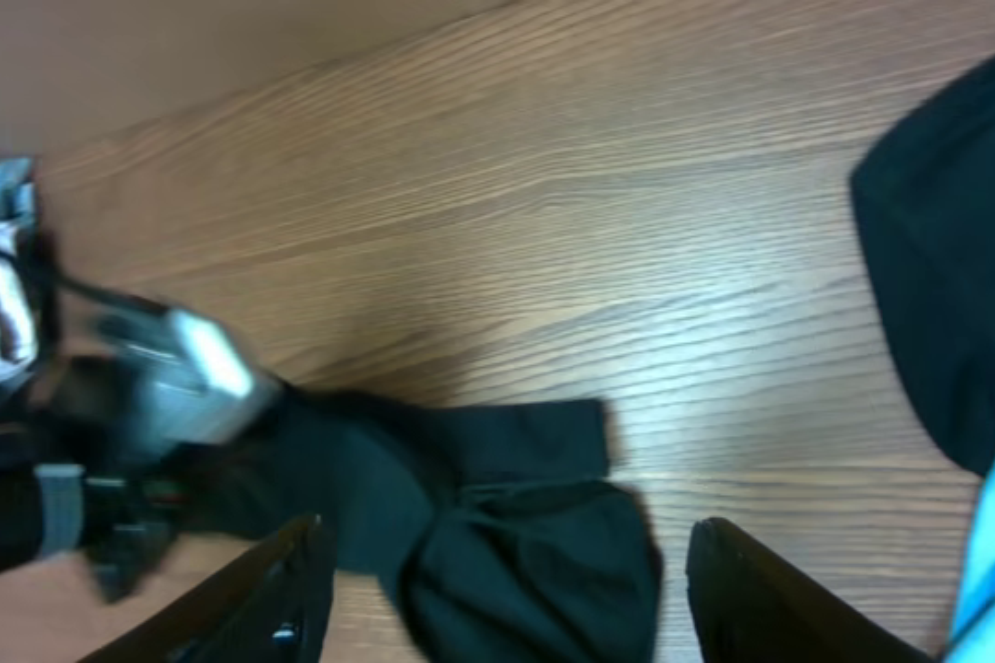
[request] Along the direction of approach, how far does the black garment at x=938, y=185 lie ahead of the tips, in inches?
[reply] 11.6
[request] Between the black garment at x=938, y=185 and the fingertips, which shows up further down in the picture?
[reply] The fingertips
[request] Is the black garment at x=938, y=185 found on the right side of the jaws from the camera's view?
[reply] Yes
